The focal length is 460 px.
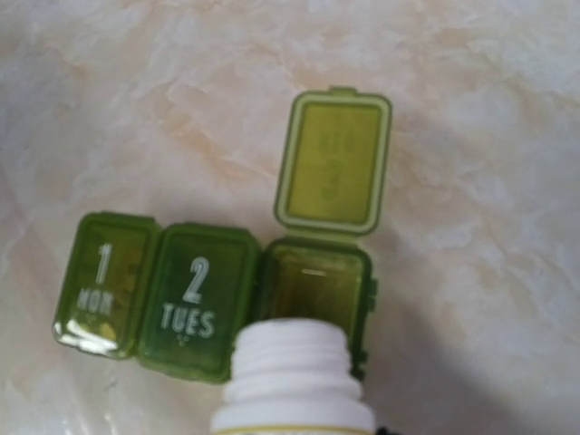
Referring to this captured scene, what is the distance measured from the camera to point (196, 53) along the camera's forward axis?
0.207m

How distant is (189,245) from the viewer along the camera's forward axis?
0.417 ft

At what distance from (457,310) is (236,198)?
82mm

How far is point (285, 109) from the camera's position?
7.03 inches

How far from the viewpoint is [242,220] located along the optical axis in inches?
6.18

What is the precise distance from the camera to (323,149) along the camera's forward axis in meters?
0.128

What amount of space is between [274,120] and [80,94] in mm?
104

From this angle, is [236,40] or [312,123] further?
[236,40]

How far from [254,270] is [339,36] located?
123 mm

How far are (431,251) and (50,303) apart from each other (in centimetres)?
13.3

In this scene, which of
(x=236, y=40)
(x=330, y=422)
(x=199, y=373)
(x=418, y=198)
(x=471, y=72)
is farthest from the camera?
(x=236, y=40)

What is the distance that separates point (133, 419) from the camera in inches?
5.12

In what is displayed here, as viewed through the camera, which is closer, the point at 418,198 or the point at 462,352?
the point at 462,352

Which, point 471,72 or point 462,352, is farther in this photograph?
point 471,72

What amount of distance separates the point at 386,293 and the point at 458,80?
92 mm

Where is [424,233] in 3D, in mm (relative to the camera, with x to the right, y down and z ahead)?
(44, 5, 142)

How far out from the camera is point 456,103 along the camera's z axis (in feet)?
0.541

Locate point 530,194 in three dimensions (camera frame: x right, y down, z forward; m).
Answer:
(0.081, -0.008, 0.141)

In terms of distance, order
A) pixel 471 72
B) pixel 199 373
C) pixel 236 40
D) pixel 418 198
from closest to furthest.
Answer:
pixel 199 373
pixel 418 198
pixel 471 72
pixel 236 40

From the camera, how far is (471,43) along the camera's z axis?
0.179 meters

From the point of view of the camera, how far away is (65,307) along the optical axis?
126mm

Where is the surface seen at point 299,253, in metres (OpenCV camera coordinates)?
(0.004, 0.009, 0.120)

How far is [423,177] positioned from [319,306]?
0.211 feet
